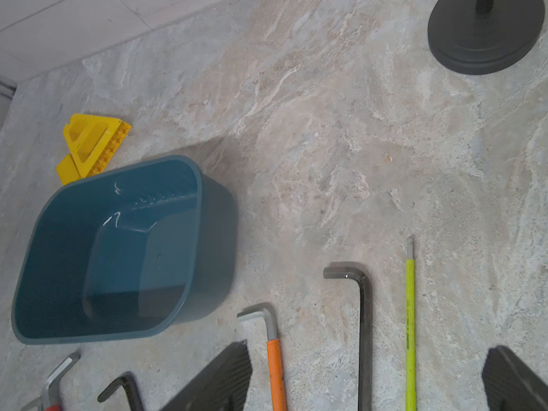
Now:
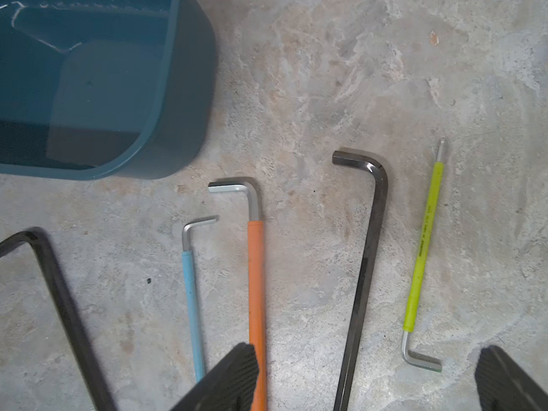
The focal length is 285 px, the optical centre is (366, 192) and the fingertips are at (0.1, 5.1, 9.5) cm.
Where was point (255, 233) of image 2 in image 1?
[273, 350]
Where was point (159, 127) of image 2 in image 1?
[195, 277]
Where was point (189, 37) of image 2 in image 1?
[211, 205]
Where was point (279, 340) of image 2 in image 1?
out of view
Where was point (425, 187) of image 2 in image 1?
[403, 283]
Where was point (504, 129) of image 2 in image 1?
[460, 216]
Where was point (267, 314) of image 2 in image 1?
out of view
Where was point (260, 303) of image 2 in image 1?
out of view
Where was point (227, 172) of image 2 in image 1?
[250, 302]
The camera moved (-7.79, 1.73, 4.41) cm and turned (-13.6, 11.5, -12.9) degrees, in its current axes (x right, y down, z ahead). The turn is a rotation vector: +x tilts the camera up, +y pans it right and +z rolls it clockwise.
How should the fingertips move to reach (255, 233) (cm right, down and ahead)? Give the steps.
In image 1: (273, 350)
Lens distortion: small
With the camera's turn undone = (273, 350) rotated by (13.6, -11.5, 12.9) degrees = (190, 251)
Disparity in x = 190 − 255 = -65 px
Pixels from centre = 190 − 366 = -176 px
Depth = (focal length × move right − pixels from centre × move ahead) ÷ disparity = (285 × (-7.79) − (-176) × 4.41) ÷ (-65) = (-2220.15 − (-776.16)) ÷ (-65) = -1443.99 ÷ (-65) = 22.2 cm
Right of the camera ≈ -8.7 cm
Down from the camera ≈ 3.0 cm
From the fingertips = (right, down, depth) − fingertips = (-8.7, 3.0, 22.2) − (0.1, 5.1, 9.5) = (-8.8, -2.1, 12.7) cm
Between the fingers? no
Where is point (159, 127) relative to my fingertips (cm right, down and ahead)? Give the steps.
In image 1: (195, 277)
Lens distortion: small
With the camera's turn undone = (195, 277) rotated by (13.6, -11.5, 12.9) degrees = (102, 163)
Disparity in x = 102 − 159 = -57 px
Pixels from centre = 102 − 366 = -264 px
Depth = (focal length × move right − pixels from centre × move ahead) ÷ disparity = (285 × (-7.79) − (-264) × 4.41) ÷ (-57) = (-2220.15 − (-1164.24)) ÷ (-57) = -1055.91 ÷ (-57) = 18.5 cm
Right of the camera ≈ -13.4 cm
Down from the camera ≈ -4.0 cm
From the fingertips = (right, down, depth) − fingertips = (-13.4, -4.0, 18.5) − (0.1, 5.1, 9.5) = (-13.5, -9.1, 9.0) cm
Between the fingers? no
